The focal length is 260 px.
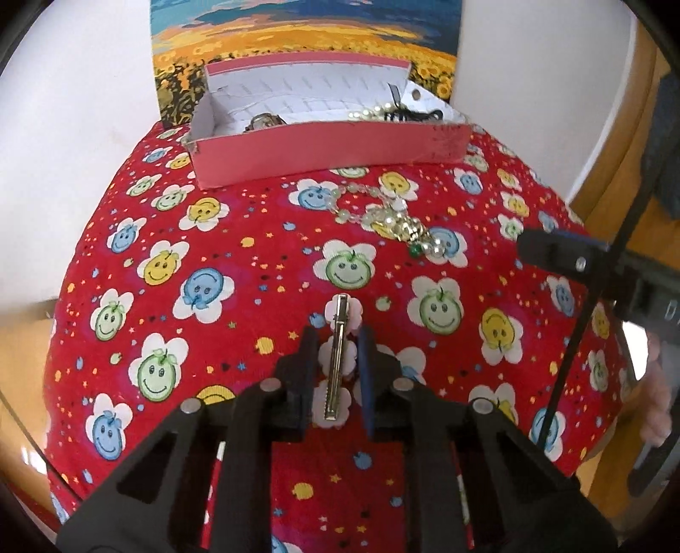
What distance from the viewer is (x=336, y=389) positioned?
107mm

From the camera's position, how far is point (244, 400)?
0.068 metres

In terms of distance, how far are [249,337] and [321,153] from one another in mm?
150

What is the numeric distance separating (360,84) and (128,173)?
311mm

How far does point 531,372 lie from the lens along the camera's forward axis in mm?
115

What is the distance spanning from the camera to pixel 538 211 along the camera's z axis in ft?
0.705

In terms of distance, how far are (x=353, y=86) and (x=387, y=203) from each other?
8.78 inches

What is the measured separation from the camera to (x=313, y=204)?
18.6 centimetres

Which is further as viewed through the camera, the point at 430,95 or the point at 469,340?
the point at 430,95

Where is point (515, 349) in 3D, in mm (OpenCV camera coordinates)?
(107, 45, 124)

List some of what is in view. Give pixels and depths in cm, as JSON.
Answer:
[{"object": "red smiley-flower cloth", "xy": [212, 272], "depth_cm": 14.4}, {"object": "pink box", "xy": [332, 149], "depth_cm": 19.4}, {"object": "silver hair clip", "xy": [338, 310], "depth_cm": 13.0}]

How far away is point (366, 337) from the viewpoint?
10.9cm

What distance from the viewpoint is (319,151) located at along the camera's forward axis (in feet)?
0.631

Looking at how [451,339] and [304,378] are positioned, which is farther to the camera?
[451,339]

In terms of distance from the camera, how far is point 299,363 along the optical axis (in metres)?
0.089

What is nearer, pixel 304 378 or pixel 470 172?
pixel 304 378

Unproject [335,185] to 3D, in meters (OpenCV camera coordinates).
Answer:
(-0.001, -0.070, 0.200)

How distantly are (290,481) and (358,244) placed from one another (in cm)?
13.8
